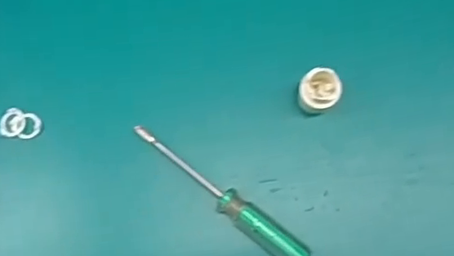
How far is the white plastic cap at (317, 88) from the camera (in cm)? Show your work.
Edges: (319, 67), (319, 114)
Real size: about 2.5 cm
Apparent size = 114 - 67 = 47 px
Focal length: about 560 px
Distance = focal length * real size / apparent size = 560 * 2.5 / 47 = 29.8 cm
